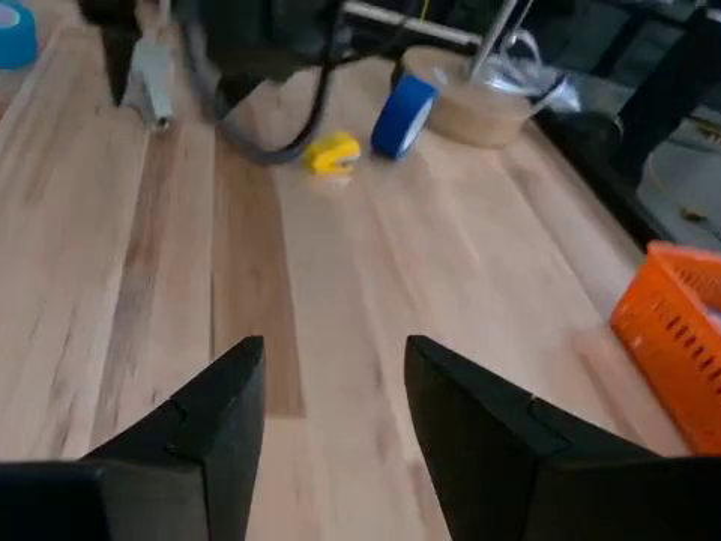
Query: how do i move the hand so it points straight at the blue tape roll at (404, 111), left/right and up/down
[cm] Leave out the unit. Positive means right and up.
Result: [+6.8, +3.9]
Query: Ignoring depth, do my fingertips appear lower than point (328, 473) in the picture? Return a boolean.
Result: False
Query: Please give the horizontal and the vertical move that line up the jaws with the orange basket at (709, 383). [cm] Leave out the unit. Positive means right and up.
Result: [+20.9, -9.1]
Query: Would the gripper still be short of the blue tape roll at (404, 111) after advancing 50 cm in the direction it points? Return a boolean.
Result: False
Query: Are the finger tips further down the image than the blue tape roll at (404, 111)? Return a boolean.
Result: True
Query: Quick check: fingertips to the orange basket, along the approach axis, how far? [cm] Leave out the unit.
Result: 12.5
